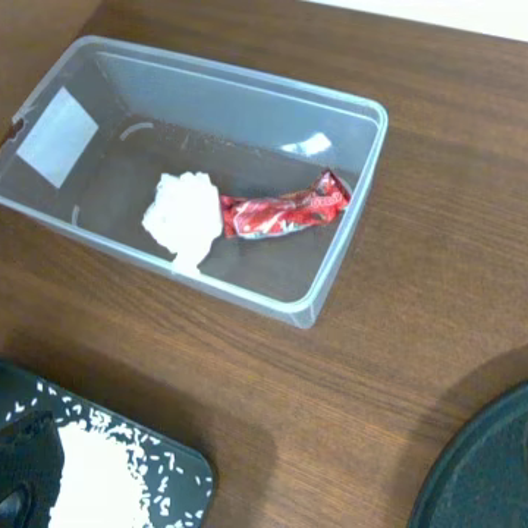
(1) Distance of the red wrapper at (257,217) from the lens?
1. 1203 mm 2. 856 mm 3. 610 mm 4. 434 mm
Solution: 4
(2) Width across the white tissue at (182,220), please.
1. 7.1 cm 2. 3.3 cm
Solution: 1
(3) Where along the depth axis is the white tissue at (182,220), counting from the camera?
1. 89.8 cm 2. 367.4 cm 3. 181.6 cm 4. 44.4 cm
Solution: 4
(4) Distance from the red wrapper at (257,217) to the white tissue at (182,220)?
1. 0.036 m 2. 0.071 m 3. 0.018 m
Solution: 2
